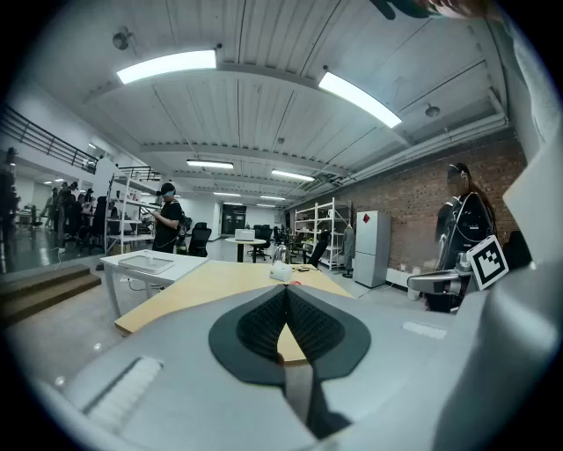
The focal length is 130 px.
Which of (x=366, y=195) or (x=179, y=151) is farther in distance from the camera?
(x=366, y=195)

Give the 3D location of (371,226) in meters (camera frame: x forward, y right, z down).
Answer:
(2.276, 1.707, 0.120)

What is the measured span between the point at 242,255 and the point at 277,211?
327.4 cm

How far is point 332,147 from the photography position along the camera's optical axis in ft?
8.375

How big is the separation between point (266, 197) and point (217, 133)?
3.237m

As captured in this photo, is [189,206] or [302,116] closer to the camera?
[302,116]

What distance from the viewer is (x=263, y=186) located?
518.3 cm

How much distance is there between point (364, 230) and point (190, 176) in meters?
5.452

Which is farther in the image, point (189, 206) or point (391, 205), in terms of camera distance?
point (189, 206)

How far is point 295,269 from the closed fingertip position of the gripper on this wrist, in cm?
104.0

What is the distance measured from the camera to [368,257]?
228.2 centimetres

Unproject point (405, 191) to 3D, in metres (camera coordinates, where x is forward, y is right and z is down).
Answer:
(2.088, 2.469, -0.588)

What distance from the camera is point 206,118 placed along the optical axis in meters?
1.750

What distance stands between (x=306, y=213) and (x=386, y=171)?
3.250m

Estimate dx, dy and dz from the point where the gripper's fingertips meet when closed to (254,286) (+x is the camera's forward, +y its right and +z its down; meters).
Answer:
(0.612, -0.174, 0.336)

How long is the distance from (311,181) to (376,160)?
6.956ft

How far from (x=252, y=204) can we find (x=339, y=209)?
3.513 m

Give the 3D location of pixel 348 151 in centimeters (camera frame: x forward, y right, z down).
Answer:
(258.6, 146.8, -155.4)

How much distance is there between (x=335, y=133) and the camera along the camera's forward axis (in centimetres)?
210.2

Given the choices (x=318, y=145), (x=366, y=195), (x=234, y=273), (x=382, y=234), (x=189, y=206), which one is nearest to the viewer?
(x=234, y=273)

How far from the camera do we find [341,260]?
335.1cm

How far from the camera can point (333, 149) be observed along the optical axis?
102.87 inches

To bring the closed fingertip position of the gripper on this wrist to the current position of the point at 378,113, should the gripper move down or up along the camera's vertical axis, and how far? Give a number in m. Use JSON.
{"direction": "up", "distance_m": 1.342}

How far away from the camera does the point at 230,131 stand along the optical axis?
85.42 inches

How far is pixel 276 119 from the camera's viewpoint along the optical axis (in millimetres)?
1891

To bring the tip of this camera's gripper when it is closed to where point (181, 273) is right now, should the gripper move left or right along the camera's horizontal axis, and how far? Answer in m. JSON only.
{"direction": "left", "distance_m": 0.677}

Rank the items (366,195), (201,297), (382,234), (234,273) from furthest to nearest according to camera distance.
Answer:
(366,195), (382,234), (234,273), (201,297)
